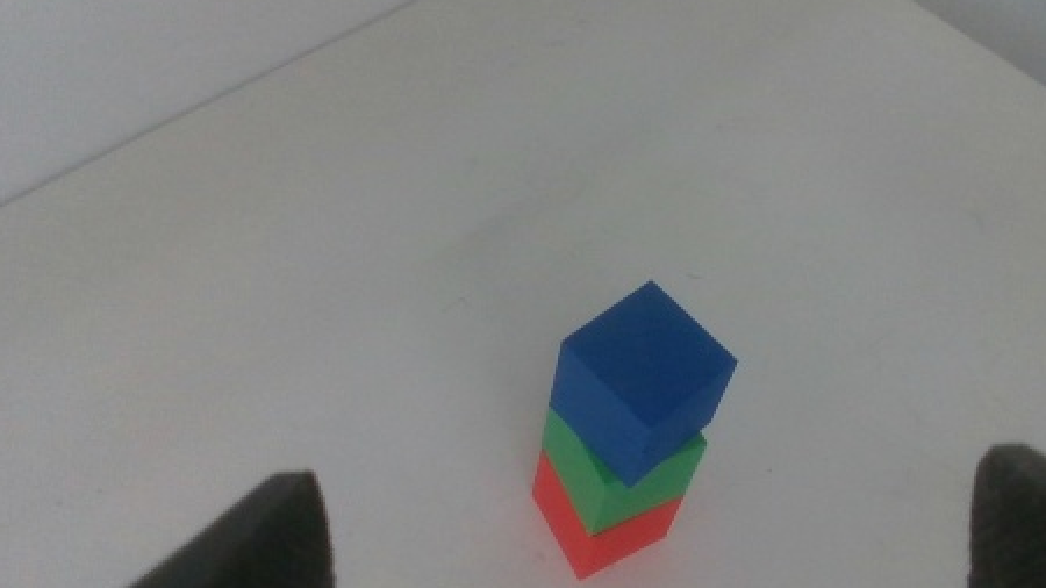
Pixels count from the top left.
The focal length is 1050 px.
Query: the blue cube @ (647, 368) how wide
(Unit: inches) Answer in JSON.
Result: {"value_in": 2.6}
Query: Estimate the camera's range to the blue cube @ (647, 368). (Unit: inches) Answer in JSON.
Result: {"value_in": 15.8}
